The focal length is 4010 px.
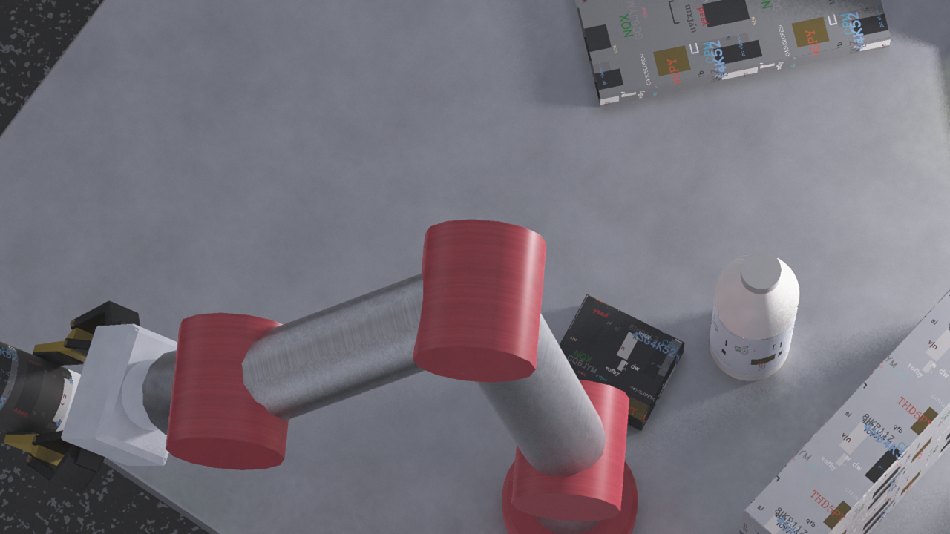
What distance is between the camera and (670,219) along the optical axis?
3.17 m

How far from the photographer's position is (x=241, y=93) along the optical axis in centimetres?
321.4

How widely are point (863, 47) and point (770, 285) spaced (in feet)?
1.05

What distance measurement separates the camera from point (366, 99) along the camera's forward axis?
10.533 feet

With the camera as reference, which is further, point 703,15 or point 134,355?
point 703,15

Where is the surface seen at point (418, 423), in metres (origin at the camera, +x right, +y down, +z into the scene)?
(-0.044, 0.122, 3.127)

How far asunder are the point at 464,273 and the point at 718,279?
48.4 cm

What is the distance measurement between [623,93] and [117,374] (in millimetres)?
595

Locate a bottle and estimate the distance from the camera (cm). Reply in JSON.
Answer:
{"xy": [753, 316], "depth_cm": 299.7}

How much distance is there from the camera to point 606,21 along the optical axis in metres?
3.21

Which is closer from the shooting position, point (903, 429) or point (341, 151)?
point (903, 429)

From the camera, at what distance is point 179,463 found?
312.0 centimetres

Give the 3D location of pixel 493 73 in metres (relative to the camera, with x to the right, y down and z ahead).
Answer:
(0.015, -0.155, 3.215)

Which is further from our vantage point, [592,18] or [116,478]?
[116,478]

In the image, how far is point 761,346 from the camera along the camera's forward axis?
119.87 inches

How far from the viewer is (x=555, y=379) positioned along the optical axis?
272.5 cm

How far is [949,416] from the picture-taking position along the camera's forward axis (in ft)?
9.77

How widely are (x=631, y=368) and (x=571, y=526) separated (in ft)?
0.48
